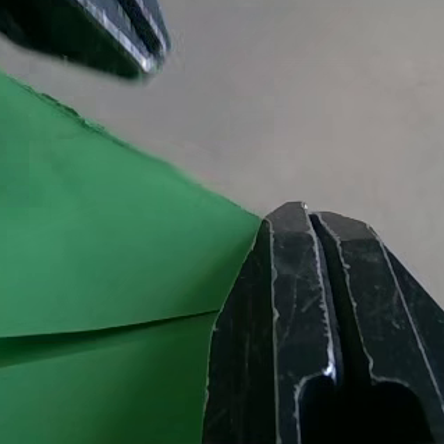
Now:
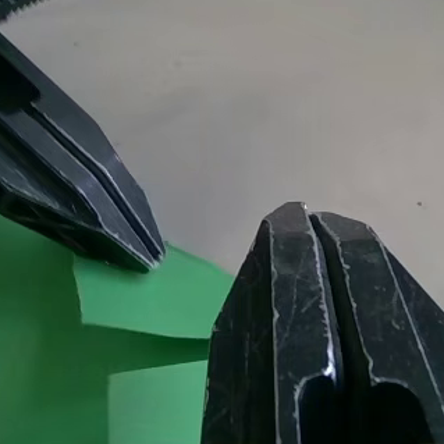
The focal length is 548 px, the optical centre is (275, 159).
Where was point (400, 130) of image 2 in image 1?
[433, 3]
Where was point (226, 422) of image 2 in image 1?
on the gripper
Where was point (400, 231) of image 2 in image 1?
[436, 133]
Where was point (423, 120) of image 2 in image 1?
out of view
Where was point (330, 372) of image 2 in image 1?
on the gripper
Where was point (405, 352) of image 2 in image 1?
on the gripper
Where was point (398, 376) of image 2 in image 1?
on the gripper
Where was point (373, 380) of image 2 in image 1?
on the gripper
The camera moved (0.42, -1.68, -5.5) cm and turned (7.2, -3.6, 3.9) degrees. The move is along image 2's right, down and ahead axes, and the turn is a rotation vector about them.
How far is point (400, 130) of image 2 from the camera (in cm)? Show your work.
Match in image 1: (433, 3)
Lens distortion: small
Without the rotation = (433, 3) rotated by (-7.2, 3.6, -3.9) degrees = (457, 62)
Disparity in y = 62 - 130 = -68 px
Pixels from centre = 62 - 159 = -97 px
Depth = (focal length * move down - pixels from centre * move ahead) / disparity = (548 * (-1.68) - (-97) * (-5.5)) / (-68) = (-920.64 - 533.5) / (-68) = -1454.14 / (-68) = 21.4 cm
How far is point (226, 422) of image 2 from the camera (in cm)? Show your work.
Match in image 1: it moves with the camera, so can't triangulate
Depth by eye ~ 5.8 cm
